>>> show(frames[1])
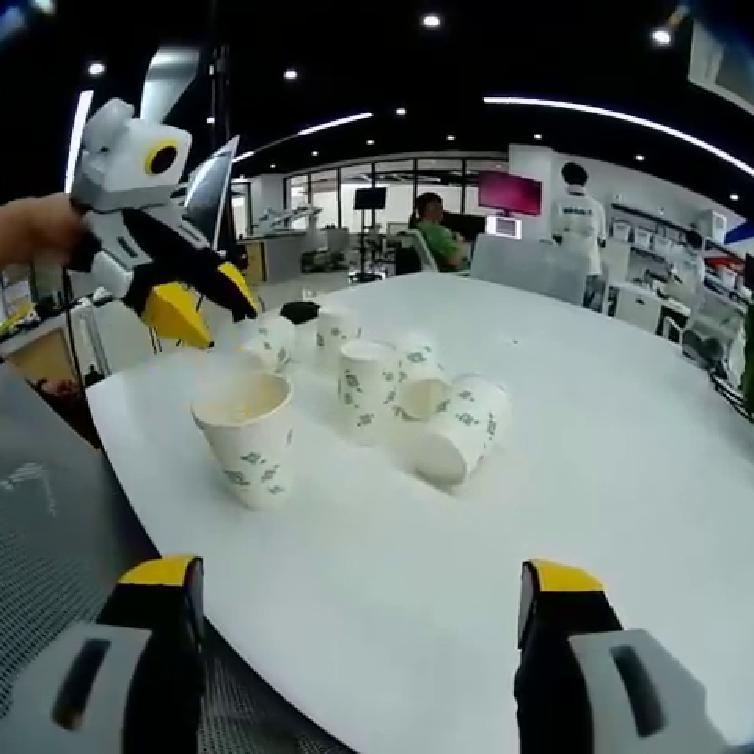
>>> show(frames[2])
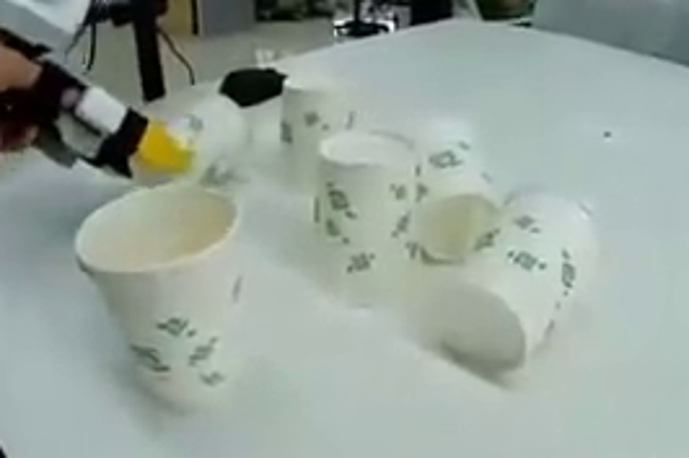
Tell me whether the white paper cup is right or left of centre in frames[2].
right
